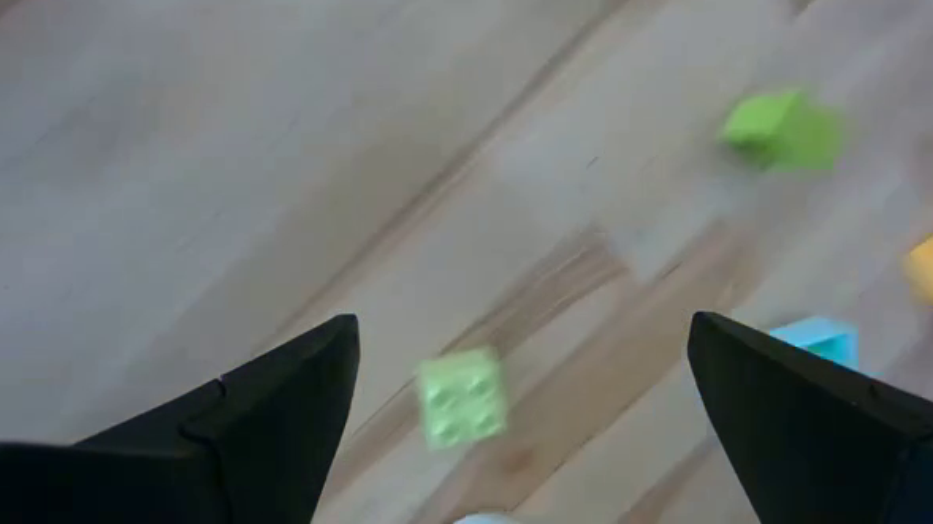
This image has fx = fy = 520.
[request] How far laterally do the gripper fingers have to travel to be aligned with the light green brick at (458, 380)? Use millimetres. Leave out the unit. Positive means right.
[reply] -20
[request] What's the approach distance from the fingertips to the light green brick at (458, 380)? Use millimetres. Leave out the unit.
[reply] 79
[request] As viewed from the wrist camera, by how much is the light green brick at (458, 380) above or below the gripper's line? Use millimetres. Leave out the unit. Count down as positive.
[reply] +67
